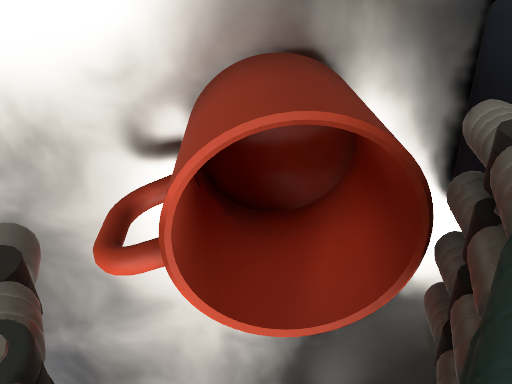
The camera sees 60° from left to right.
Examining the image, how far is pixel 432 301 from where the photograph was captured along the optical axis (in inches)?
6.16

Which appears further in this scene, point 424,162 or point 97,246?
point 424,162

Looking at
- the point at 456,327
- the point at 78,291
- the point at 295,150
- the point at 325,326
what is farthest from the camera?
the point at 78,291

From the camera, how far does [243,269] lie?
0.188 m

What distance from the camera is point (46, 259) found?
0.249m

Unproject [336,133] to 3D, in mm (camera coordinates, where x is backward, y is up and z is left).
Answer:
(-212, 28, -39)

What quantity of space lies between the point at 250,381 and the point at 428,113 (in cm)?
21.6

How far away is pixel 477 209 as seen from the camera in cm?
11.7

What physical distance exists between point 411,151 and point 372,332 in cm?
13.2

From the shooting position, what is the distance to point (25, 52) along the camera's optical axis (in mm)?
192

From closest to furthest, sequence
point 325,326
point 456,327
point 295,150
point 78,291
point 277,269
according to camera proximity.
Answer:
point 456,327 → point 325,326 → point 277,269 → point 295,150 → point 78,291

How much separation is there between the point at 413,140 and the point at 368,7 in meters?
0.070

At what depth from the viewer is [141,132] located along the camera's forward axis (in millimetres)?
213

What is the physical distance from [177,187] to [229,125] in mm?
24

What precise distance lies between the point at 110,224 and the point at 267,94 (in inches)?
3.47

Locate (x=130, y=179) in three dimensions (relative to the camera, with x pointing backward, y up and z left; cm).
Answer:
(-22.6, 0.6, 6.4)

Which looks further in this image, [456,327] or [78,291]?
[78,291]

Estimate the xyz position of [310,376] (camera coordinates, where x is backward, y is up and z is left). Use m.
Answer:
(-0.311, -0.131, -0.039)

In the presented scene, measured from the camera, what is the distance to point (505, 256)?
7.1 centimetres

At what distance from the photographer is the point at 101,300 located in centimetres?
26.6

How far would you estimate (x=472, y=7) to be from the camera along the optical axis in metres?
0.192

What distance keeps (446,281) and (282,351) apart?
0.182 m
